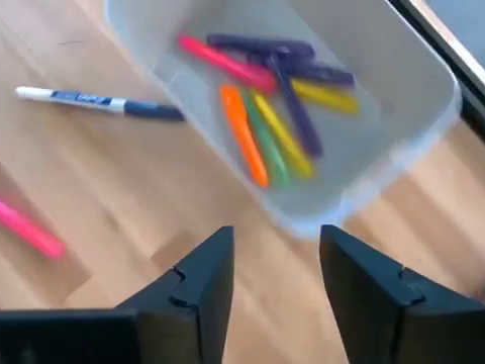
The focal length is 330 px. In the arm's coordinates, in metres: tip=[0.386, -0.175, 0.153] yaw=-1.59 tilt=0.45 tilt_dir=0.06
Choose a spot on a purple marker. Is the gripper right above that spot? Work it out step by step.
Purple marker: at (305, 130)
Going straight down, the gripper lands at: (270, 223)
Offset right in the picture ≈ 0.028 m
Offset up in the picture ≈ 0.073 m
Picture right, in the arm's axes = (cos(yaw), sin(yaw)) = (cos(-1.59), sin(-1.59)) = (-0.019, -1.000)
Picture up, in the arm's axes = (-sin(yaw), cos(yaw)) = (1.000, -0.019)
Move = offset right × picture right + offset up × picture up = 0.028 × (-0.019, -1.000) + 0.073 × (1.000, -0.019) = (0.072, -0.029) m
Target = tip + move = (0.386, -0.175) + (0.072, -0.029) = (0.458, -0.204) m
Distance to move = √(0.072² + (-0.029)²) = 0.078 m
Lined up (within 0.02 m)? 0.078 ≥ 0.02, so no
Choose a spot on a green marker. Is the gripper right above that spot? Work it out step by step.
Green marker: at (271, 155)
Going straight down, the gripper lands at: (270, 223)
Offset right in the picture ≈ 0.001 m
Offset up in the picture ≈ 0.054 m
Picture right, in the arm's axes = (cos(yaw), sin(yaw)) = (cos(-1.59), sin(-1.59)) = (-0.019, -1.000)
Picture up, in the arm's axes = (-sin(yaw), cos(yaw)) = (1.000, -0.019)
Move = offset right × picture right + offset up × picture up = 0.001 × (-0.019, -1.000) + 0.054 × (1.000, -0.019) = (0.054, -0.002) m
Target = tip + move = (0.386, -0.175) + (0.054, -0.002) = (0.440, -0.177) m
Distance to move = √(0.054² + (-0.002)²) = 0.054 m
Lined up (within 0.02 m)? 0.054 ≥ 0.02, so no
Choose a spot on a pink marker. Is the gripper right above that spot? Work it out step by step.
Pink marker: at (39, 239)
Going straight down, the gripper lands at: (270, 223)
Offset right in the picture ≈ -0.181 m
Offset up in the picture ≈ -0.014 m
Picture right, in the arm's axes = (cos(yaw), sin(yaw)) = (cos(-1.59), sin(-1.59)) = (-0.019, -1.000)
Picture up, in the arm's axes = (-sin(yaw), cos(yaw)) = (1.000, -0.019)
Move = offset right × picture right + offset up × picture up = -0.181 × (-0.019, -1.000) + (-0.014) × (1.000, -0.019) = (-0.011, 0.181) m
Target = tip + move = (0.386, -0.175) + (-0.011, 0.181) = (0.375, 0.006) m
Distance to move = √((-0.011)² + 0.181²) = 0.181 m
Lined up (within 0.02 m)? 0.181 ≥ 0.02, so no
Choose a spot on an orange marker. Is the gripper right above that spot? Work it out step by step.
Orange marker: at (230, 97)
Going straight down, the gripper lands at: (270, 223)
Offset right in the picture ≈ -0.031 m
Offset up in the picture ≈ 0.098 m
Picture right, in the arm's axes = (cos(yaw), sin(yaw)) = (cos(-1.59), sin(-1.59)) = (-0.019, -1.000)
Picture up, in the arm's axes = (-sin(yaw), cos(yaw)) = (1.000, -0.019)
Move = offset right × picture right + offset up × picture up = -0.031 × (-0.019, -1.000) + 0.098 × (1.000, -0.019) = (0.099, 0.029) m
Target = tip + move = (0.386, -0.175) + (0.099, 0.029) = (0.485, -0.146) m
Distance to move = √(0.099² + 0.029²) = 0.103 m
Lined up (within 0.02 m)? 0.103 ≥ 0.02, so no
